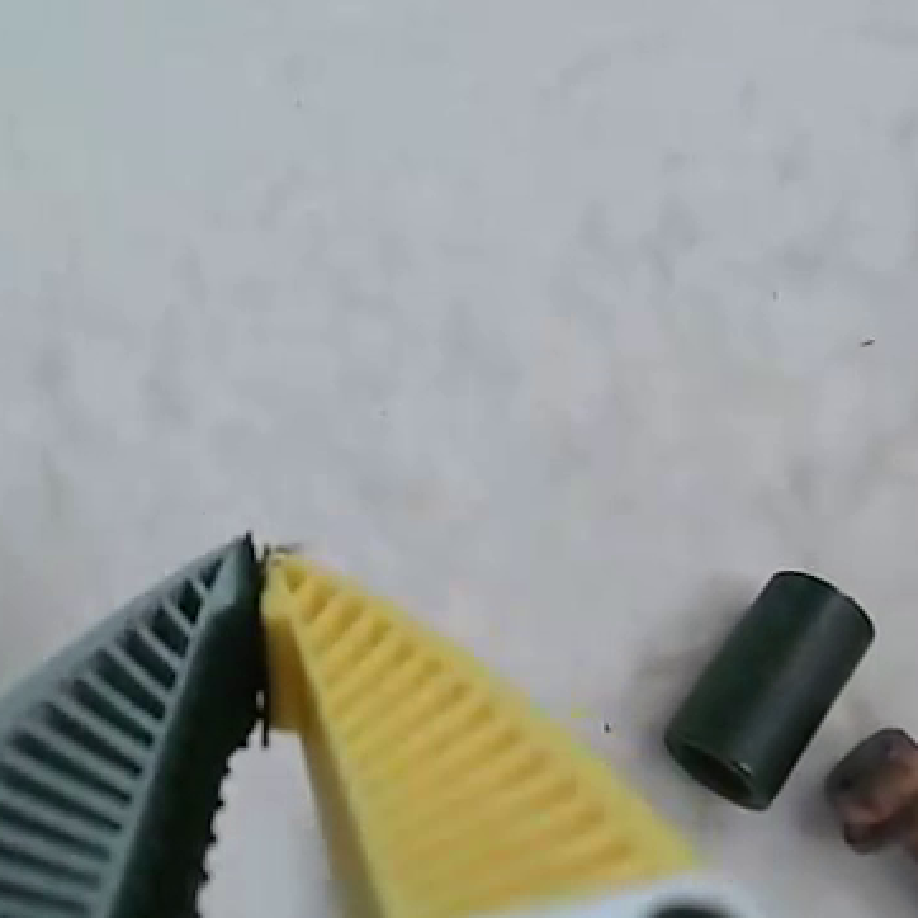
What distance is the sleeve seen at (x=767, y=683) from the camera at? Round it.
18 centimetres.

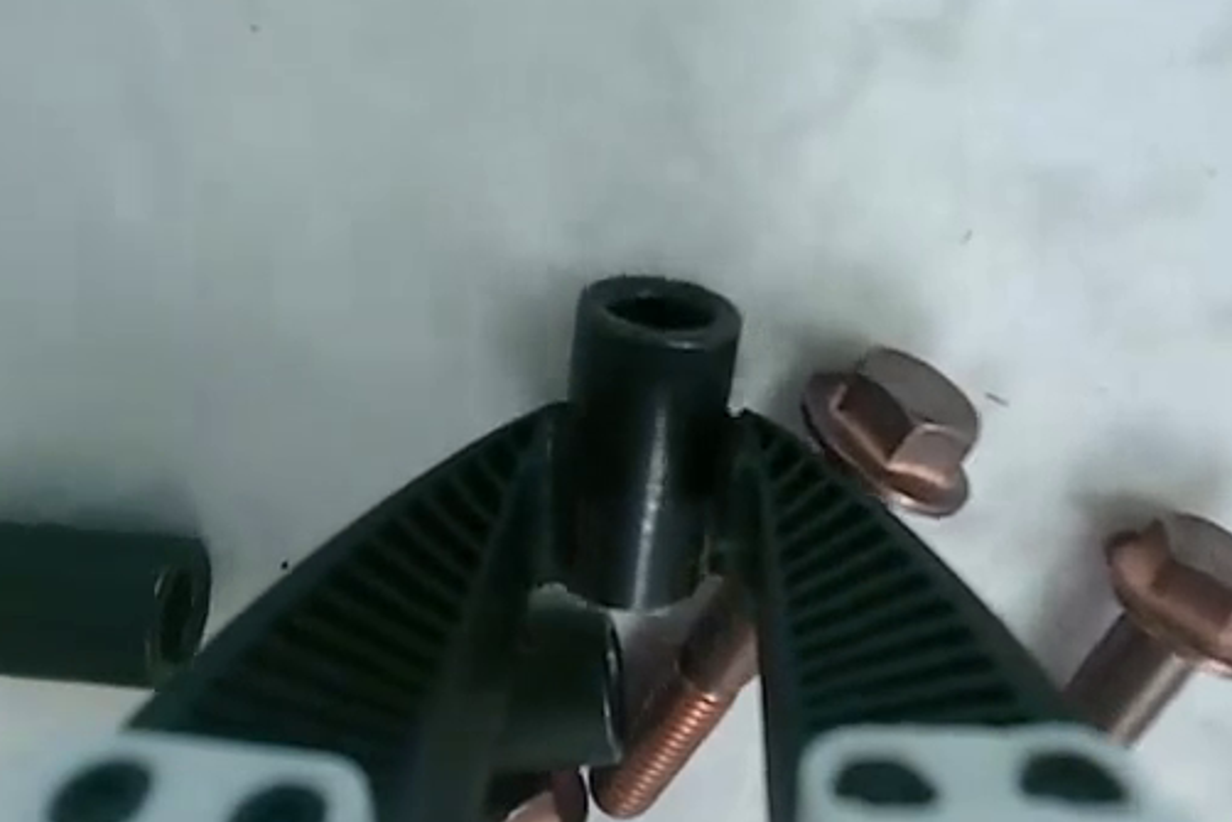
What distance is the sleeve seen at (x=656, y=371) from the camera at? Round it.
11 centimetres.

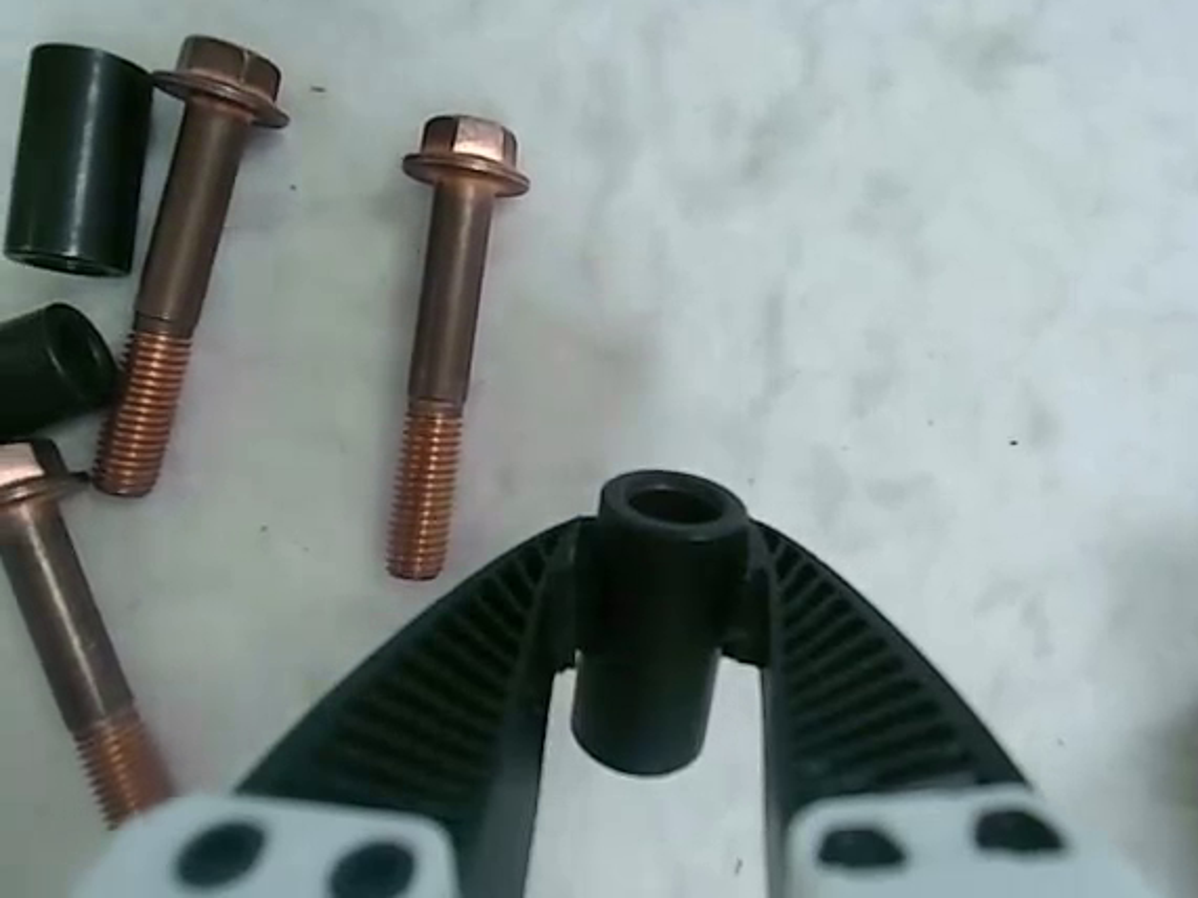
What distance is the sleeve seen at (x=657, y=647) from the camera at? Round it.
12 centimetres.

